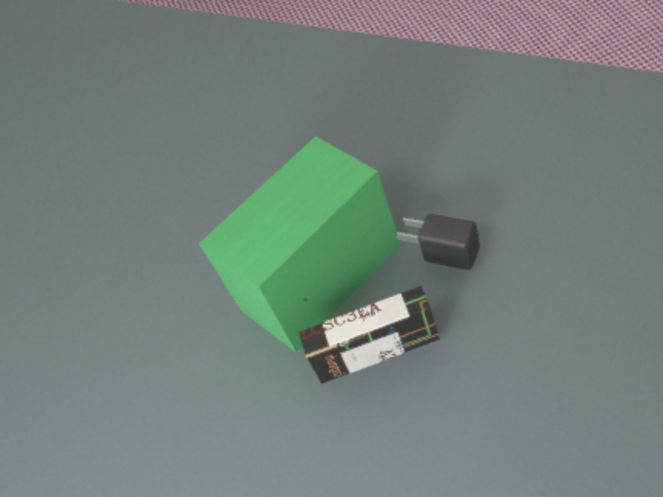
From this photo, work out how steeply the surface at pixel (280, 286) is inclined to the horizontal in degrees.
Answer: About 90 deg.
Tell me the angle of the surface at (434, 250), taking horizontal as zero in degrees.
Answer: About 89 deg.
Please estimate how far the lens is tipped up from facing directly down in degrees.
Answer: About 39 deg.
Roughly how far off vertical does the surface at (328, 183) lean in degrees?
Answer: About 90 deg.
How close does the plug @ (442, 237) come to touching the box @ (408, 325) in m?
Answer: About 0.041 meters.
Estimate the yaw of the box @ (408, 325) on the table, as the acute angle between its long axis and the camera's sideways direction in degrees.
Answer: About 15 deg.
